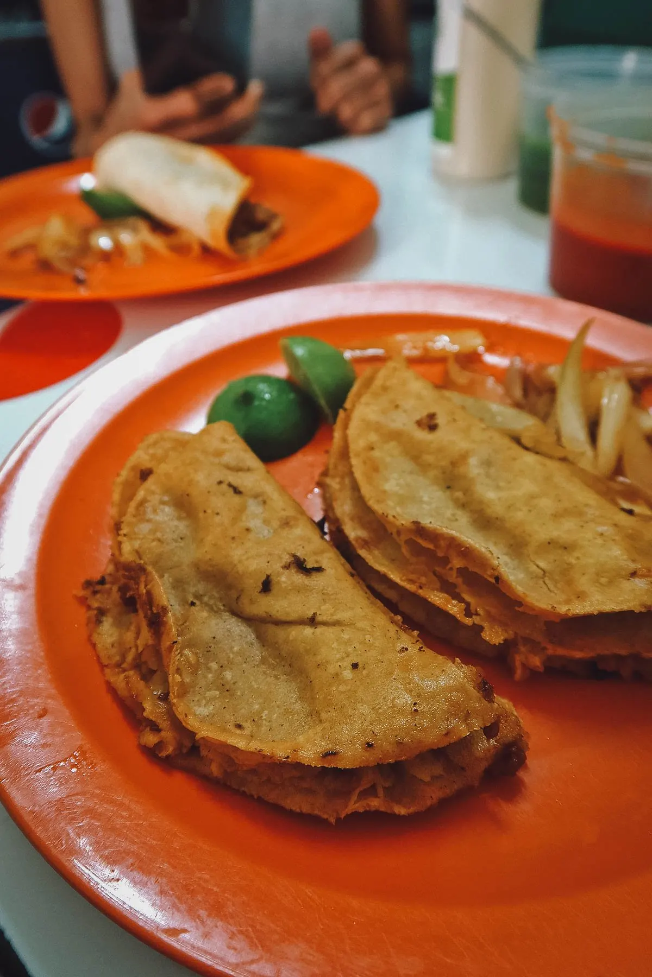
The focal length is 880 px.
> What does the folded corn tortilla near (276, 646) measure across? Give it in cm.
7.3 centimeters
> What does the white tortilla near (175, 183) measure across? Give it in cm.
4.6 centimeters
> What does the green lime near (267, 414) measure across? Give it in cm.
4.0 centimeters
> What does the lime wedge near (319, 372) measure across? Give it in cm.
2.1 centimeters
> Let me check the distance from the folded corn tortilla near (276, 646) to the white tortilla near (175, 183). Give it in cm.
32.7 centimeters
